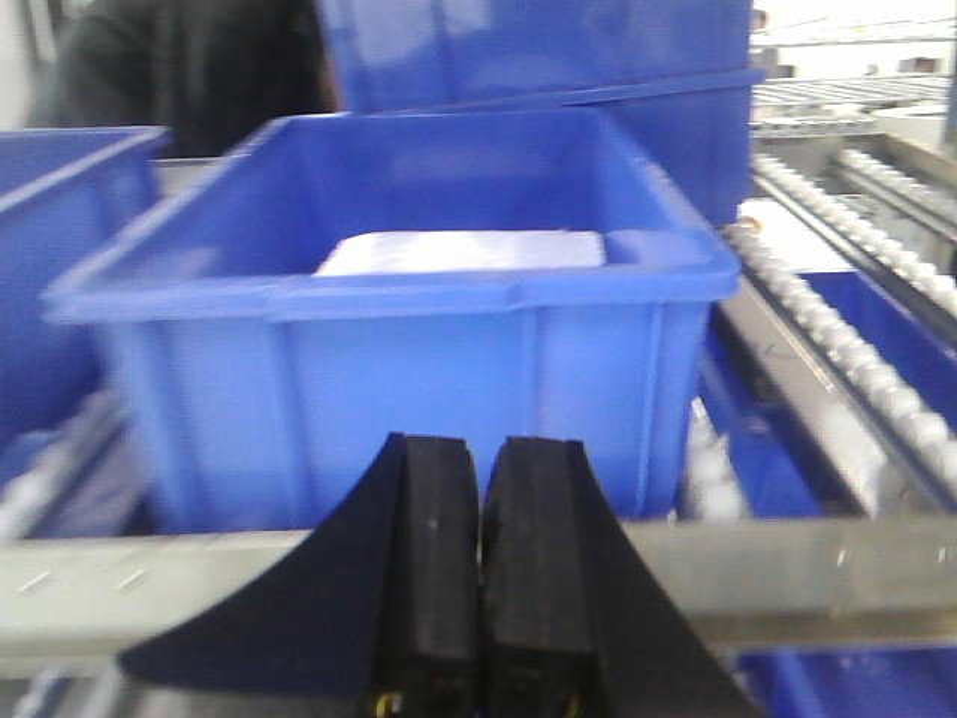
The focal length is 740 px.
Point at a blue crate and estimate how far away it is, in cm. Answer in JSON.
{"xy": [266, 374], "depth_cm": 40.7}
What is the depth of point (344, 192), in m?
0.817
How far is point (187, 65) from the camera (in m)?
1.265
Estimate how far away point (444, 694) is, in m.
0.079
